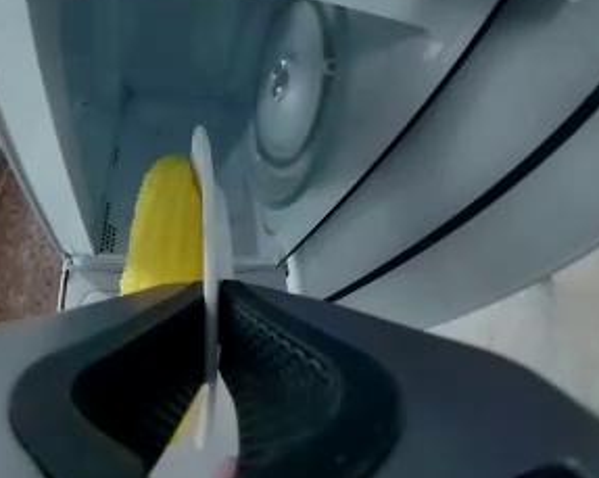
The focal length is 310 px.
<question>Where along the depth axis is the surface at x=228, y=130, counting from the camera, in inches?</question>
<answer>Approximately 16.2 in</answer>
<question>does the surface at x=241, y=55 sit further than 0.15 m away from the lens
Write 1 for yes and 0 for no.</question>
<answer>1</answer>
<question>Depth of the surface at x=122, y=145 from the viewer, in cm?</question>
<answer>Approximately 34.6 cm</answer>
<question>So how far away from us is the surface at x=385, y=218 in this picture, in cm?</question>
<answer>Approximately 24.4 cm</answer>
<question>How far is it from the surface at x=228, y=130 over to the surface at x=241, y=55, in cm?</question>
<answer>Approximately 10.8 cm</answer>
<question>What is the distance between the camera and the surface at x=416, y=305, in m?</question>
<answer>Approximately 0.236 m</answer>
